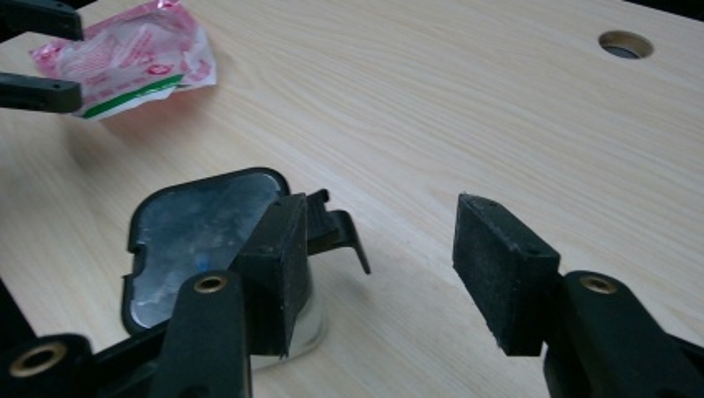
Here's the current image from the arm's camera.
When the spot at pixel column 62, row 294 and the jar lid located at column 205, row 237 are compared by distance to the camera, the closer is the jar lid located at column 205, row 237.
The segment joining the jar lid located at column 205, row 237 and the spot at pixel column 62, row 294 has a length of 15.8 centimetres.
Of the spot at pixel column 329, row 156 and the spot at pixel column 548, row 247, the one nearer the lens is the spot at pixel column 548, row 247.
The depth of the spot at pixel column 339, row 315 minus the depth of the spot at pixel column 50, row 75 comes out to -13.1 centimetres.
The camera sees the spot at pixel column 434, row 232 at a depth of 25.0 centimetres.
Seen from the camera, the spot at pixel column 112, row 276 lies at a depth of 24.4 centimetres.
